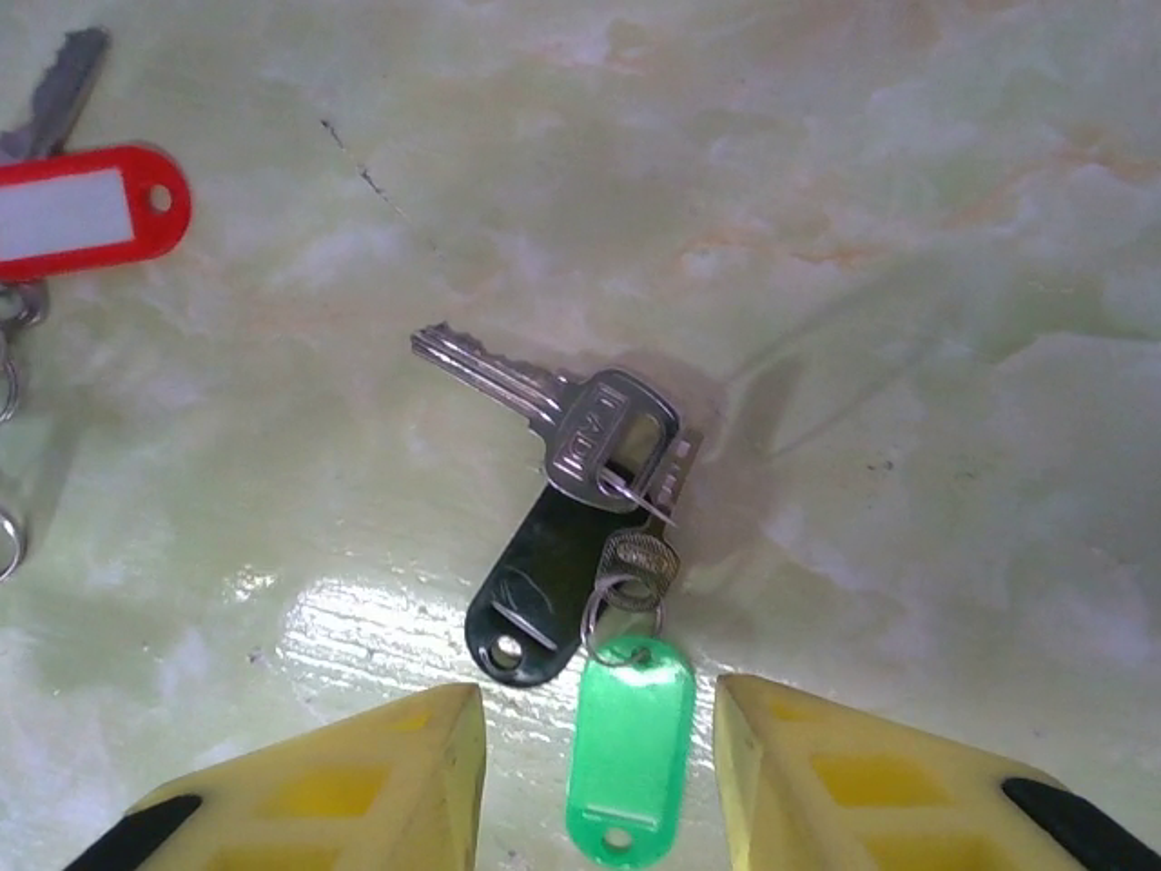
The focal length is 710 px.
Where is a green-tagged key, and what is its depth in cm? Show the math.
Position in the image: (635, 708)
Endpoints: (575, 745), (686, 758)
Size in pixels = sqrt((686 - 575)**2 + (758 - 745)**2) = 112 px
Real size ~ 2.2 cm
Distance = focal length * real size / size in pixels = 710 * 2.2 / 112 = 13.9 cm
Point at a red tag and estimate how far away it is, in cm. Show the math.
Position in the image: (111, 207)
Endpoints: (81, 152), (100, 267)
Size in pixels = sqrt((100 - 81)**2 + (267 - 152)**2) = 117 px
Real size ~ 2.3 cm
Distance = focal length * real size / size in pixels = 710 * 2.3 / 117 = 14.0 cm
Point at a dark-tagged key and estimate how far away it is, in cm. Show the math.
Position in the image: (521, 626)
Endpoints: (494, 679), (587, 507)
Size in pixels = sqrt((587 - 494)**2 + (679 - 507)**2) = 196 px
Real size ~ 3.9 cm
Distance = focal length * real size / size in pixels = 710 * 3.9 / 196 = 14.1 cm
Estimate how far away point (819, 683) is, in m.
0.132
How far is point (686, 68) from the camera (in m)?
0.126
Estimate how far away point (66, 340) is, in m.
0.147
